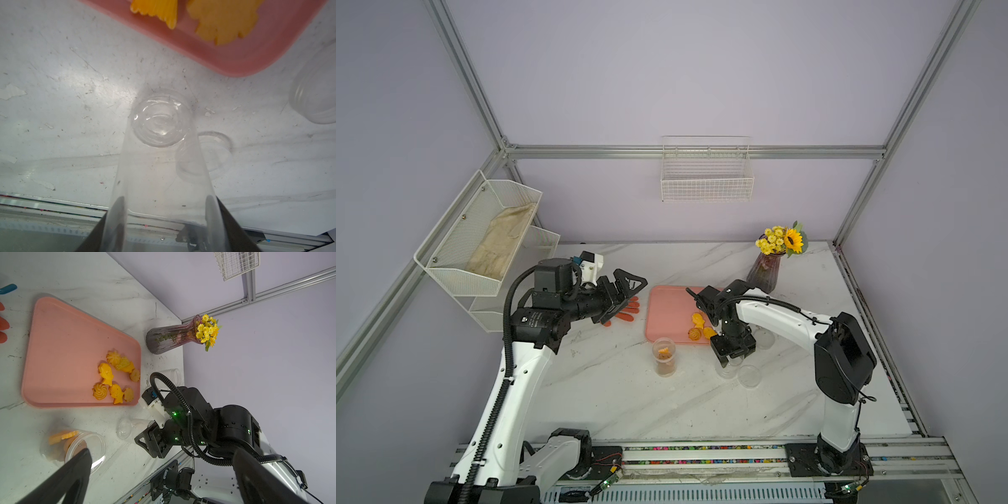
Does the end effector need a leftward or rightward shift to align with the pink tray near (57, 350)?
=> left
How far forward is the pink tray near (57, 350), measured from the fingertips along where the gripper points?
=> 24.1 centimeters
